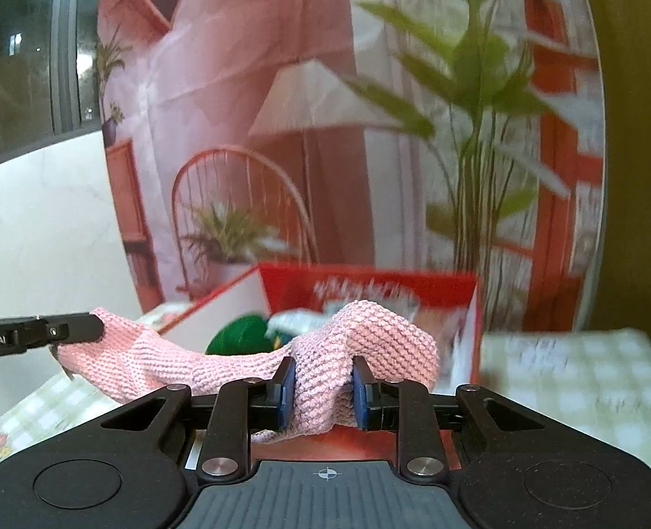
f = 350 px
Q: What depth does the camera see the spot at pixel (175, 162) at?
A: 0.764 meters
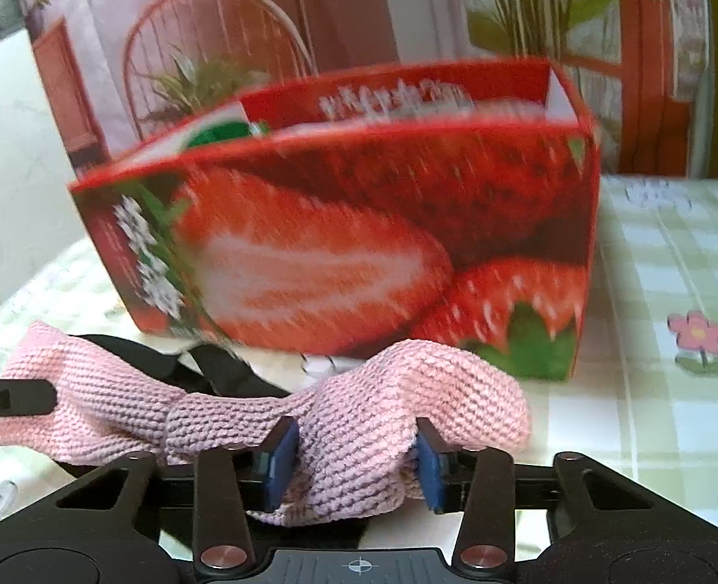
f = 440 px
Q: What depth does the camera see the spot at pixel (681, 76) at?
A: 0.369 meters
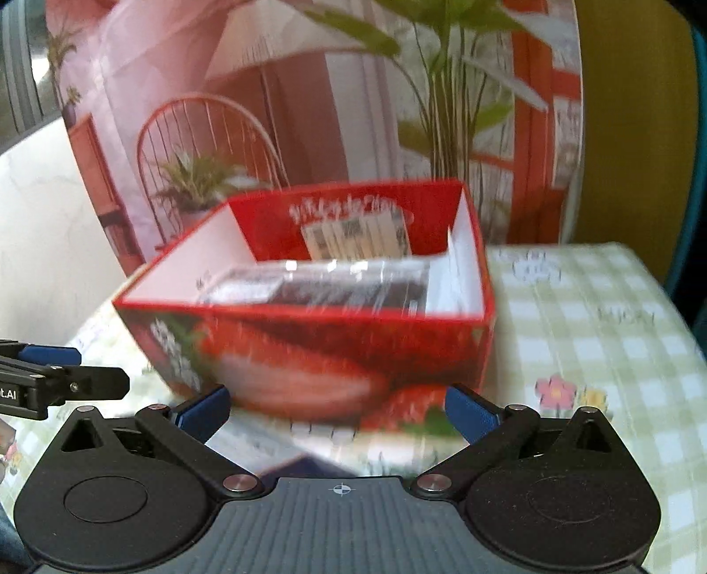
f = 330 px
Q: What depth does the camera see the spot at pixel (417, 101) at?
A: 0.433 meters
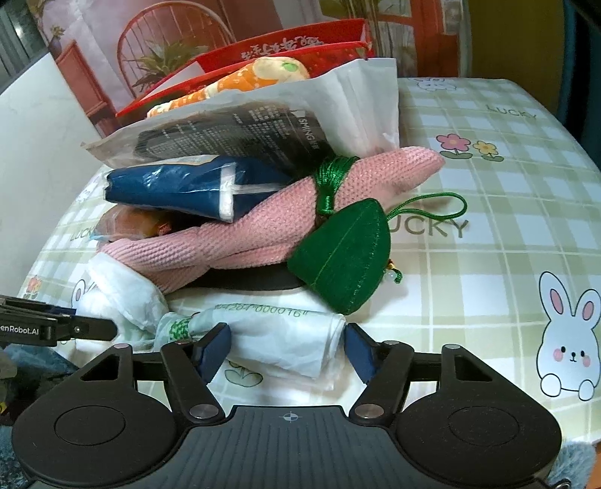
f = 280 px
Q: What depth does the camera see the spot at pixel (434, 480) at?
A: 0.034 meters
